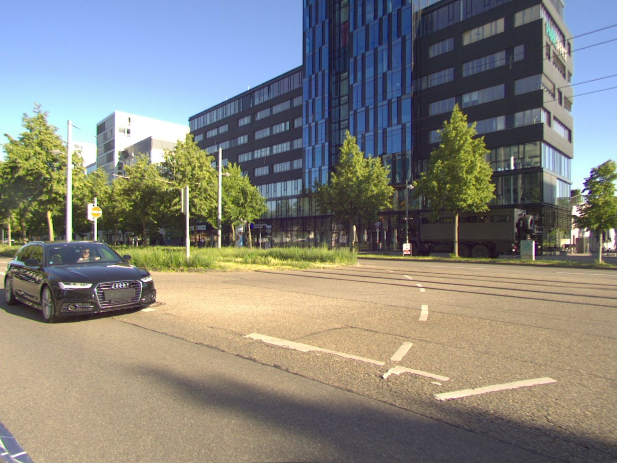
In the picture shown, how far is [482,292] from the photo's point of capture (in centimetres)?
987

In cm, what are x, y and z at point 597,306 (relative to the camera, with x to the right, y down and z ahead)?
(569, 144, 783)

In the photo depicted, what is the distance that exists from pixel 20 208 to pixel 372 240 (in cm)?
3857

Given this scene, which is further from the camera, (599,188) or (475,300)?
(599,188)

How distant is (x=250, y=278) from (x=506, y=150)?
3689 centimetres

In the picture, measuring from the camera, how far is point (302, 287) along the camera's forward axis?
11.2 meters

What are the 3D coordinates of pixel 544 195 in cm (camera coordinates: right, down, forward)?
(2259, -339, 3799)

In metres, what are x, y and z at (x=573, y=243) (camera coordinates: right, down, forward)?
(31.52, 1.42, 47.26)

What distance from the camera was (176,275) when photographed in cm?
1557

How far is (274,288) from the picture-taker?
442 inches

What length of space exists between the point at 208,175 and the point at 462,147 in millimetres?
22211

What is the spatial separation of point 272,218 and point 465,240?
129 ft

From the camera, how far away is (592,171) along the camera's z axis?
23891mm

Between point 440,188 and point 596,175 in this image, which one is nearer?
point 596,175

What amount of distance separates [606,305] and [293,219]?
54818 millimetres

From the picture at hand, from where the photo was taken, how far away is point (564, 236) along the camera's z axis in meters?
44.5

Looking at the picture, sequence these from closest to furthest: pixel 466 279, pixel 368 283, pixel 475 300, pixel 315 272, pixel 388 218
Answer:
pixel 475 300 < pixel 368 283 < pixel 466 279 < pixel 315 272 < pixel 388 218

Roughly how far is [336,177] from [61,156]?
2197cm

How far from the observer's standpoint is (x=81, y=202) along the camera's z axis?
2266 inches

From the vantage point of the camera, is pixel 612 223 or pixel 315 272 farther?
pixel 612 223

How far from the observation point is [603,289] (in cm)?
1061

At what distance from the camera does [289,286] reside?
1162 centimetres

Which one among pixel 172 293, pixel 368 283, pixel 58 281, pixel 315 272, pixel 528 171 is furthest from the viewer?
pixel 528 171
